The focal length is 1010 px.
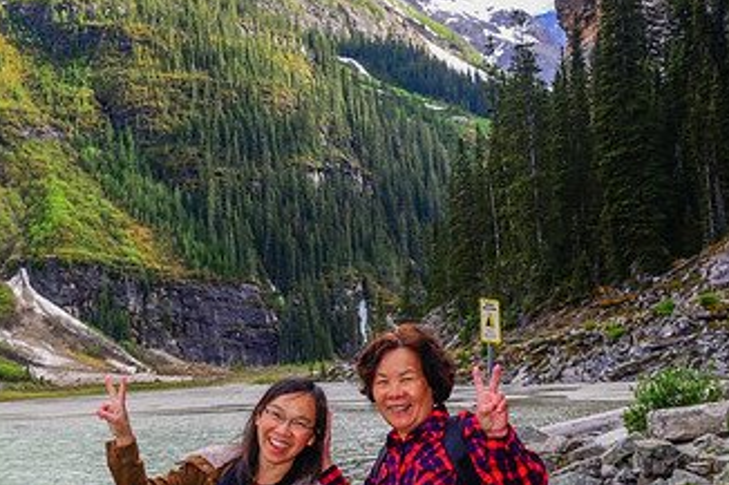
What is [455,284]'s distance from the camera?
32239mm

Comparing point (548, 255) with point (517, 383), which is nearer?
point (517, 383)

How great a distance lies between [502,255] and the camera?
97.3 feet

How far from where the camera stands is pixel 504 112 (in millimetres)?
39186

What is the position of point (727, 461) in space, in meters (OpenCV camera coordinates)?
(2.91, 1.82, 8.88)

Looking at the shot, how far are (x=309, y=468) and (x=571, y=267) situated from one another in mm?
22603

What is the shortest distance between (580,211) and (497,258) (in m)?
3.69

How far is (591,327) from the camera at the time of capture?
2165 cm

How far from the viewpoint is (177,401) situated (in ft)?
129

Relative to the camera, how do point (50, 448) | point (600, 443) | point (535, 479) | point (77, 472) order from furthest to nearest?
point (50, 448) → point (77, 472) → point (600, 443) → point (535, 479)

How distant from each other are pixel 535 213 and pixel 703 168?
412 cm

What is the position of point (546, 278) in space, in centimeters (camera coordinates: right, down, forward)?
(417, 91, 2519)

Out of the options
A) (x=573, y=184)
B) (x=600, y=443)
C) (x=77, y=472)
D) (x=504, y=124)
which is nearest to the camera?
(x=600, y=443)

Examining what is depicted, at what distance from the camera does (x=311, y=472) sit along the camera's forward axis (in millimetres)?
2722

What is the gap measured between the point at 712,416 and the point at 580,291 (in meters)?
13.5

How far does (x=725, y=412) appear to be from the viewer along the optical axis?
10.5 metres

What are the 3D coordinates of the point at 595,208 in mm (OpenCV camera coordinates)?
(5616, -756, 27067)

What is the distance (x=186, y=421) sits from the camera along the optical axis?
2628 cm

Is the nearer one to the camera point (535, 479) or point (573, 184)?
point (535, 479)

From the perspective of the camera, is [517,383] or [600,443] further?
[517,383]

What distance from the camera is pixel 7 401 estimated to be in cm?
5771

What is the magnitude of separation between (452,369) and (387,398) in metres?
0.20

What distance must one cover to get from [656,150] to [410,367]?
27.3 metres
